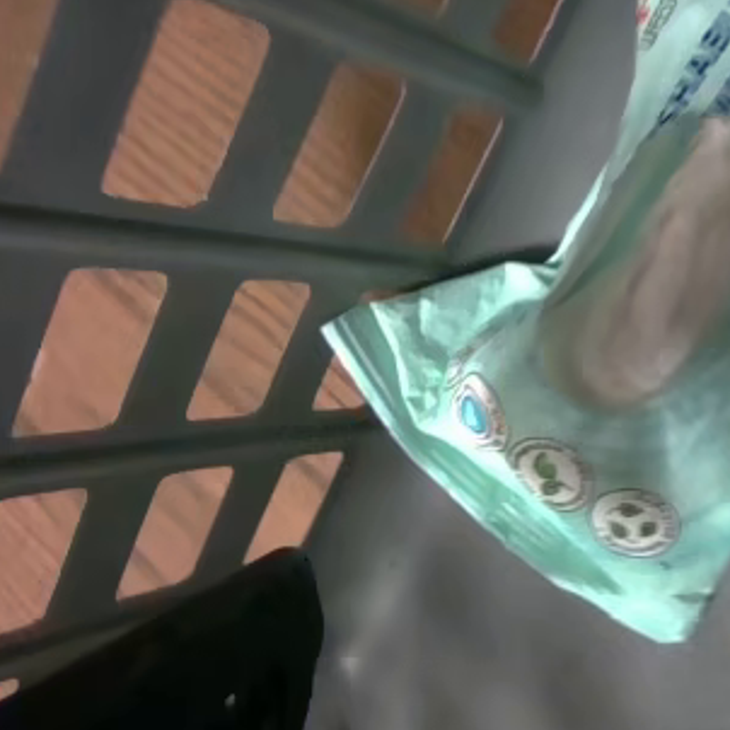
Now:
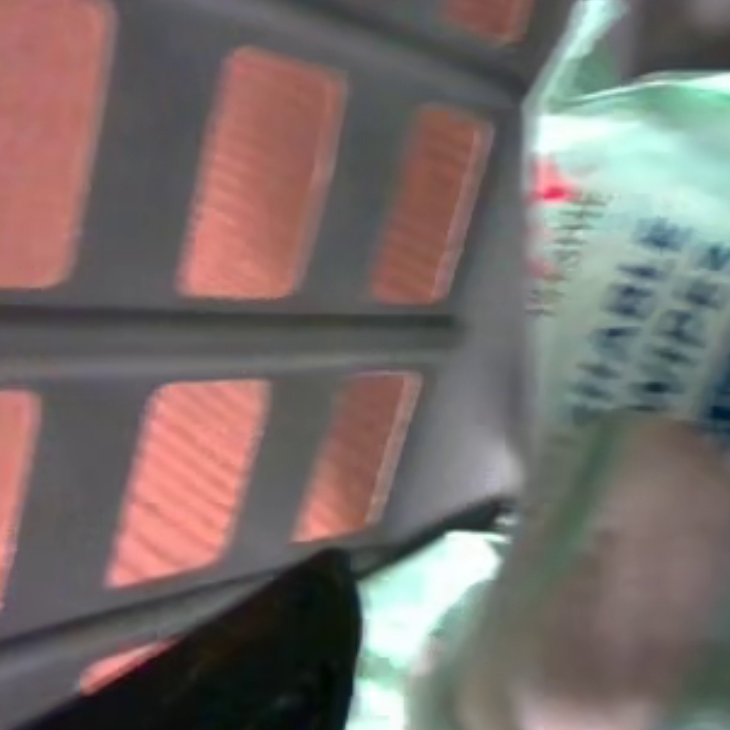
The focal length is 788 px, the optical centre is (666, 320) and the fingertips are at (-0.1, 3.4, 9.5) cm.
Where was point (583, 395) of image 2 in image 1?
[667, 102]
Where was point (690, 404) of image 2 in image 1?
out of view
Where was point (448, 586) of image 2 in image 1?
[499, 299]
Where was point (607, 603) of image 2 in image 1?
[661, 268]
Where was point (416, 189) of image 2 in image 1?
out of view
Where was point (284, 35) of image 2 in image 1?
out of view
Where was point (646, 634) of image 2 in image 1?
[682, 289]
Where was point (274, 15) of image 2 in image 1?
out of view
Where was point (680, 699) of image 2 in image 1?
[697, 359]
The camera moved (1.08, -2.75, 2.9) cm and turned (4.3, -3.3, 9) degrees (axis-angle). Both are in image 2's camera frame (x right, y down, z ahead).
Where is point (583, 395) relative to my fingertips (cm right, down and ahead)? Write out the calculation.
Same point in image 1: (667, 102)
Lens distortion: small
Corrected for the turn = (667, 102) rotated by (-4.3, 3.3, -9) degrees = (683, 163)
Disparity in y = 163 − 395 = -232 px
Pixels from centre = 163 − 320 = -157 px
Depth = (focal length × move down − pixels from centre × move ahead) / disparity = (788 × (-2.75) − (-157) × 2.9) / (-232) = (-2167 − (-455.3)) / (-232) = -1711.7 / (-232) = 7.4 cm
Right of the camera = (x − centre x) × depth / focal length = (583 − 666) × 7.4 / 788 = -0.8 cm
Down from the camera = (y − centre y) × depth / focal length = (395 − 320) × 7.4 / 788 = 0.7 cm
Offset = (right, down, depth) − fingertips = (-0.8, 0.7, 7.4) − (-0.1, 3.4, 9.5) = (-0.7, -2.7, -2.1) cm
Between the fingers? no
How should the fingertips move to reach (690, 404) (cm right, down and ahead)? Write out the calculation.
Same point in image 1: out of view, so can't triangulate
Estimated depth ≈ 7.5 cm
Right of the camera = (x − centre x) × depth / focal length = (690 − 666) × 7.5 / 788 = 0.2 cm
Down from the camera = (y − centre y) × depth / focal length = (404 − 320) × 7.5 / 788 = 0.8 cm
Offset = (right, down, depth) − fingertips = (0.2, 0.8, 7.5) − (-0.1, 3.4, 9.5) = (0.3, -2.6, -2.0) cm
Between the fingers? no
